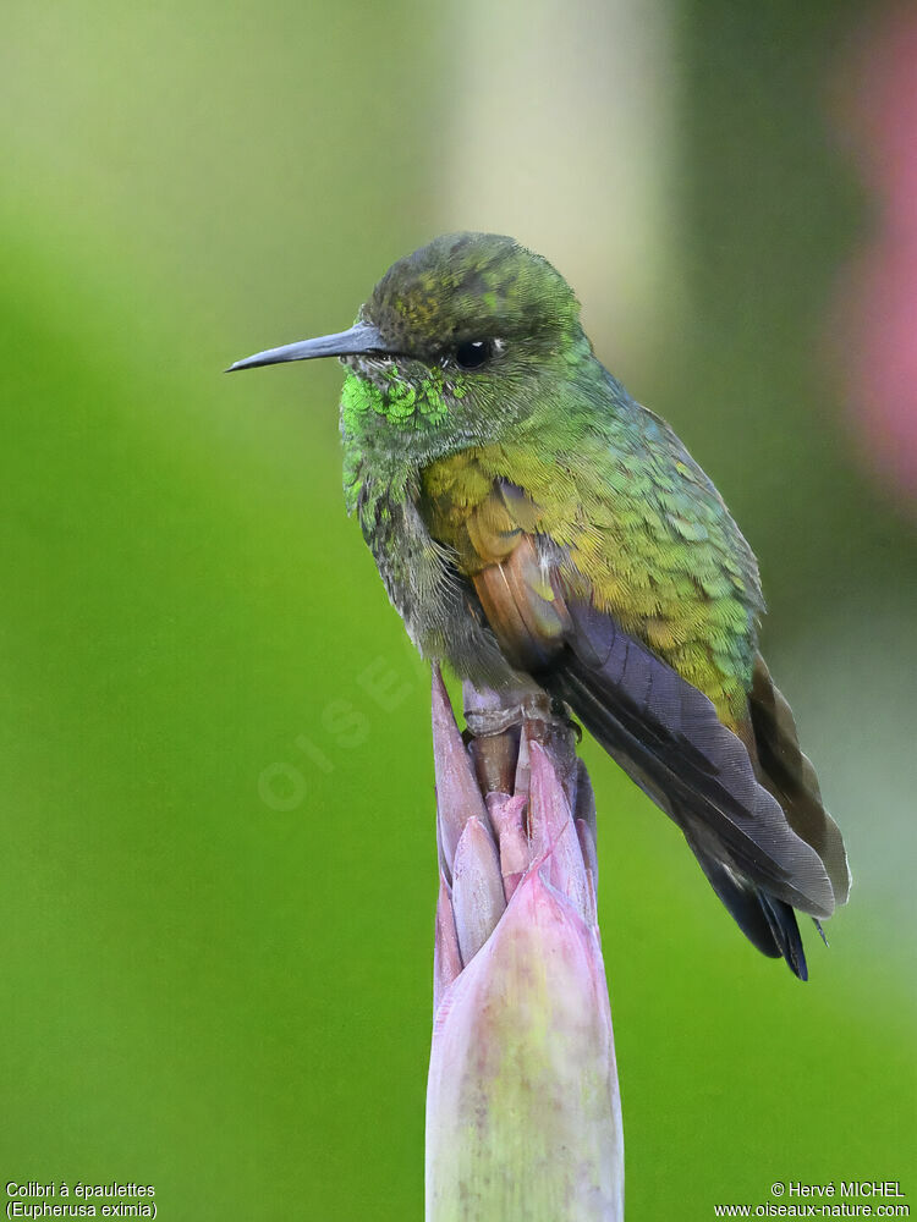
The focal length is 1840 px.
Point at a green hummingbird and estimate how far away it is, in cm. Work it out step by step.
Pixel: (574, 557)
Edge pixels: (384, 276), (824, 912)
Apparent size = √((824 - 384)² + (912 - 276)²) = 773 px
True size ≈ 8.5 cm
Distance from the camera = focal length × true size / apparent size = 1840 × 8.5 / 773 = 20.2 cm
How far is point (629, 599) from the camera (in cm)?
19.8
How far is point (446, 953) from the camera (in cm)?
17.2
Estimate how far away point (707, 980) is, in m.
0.252
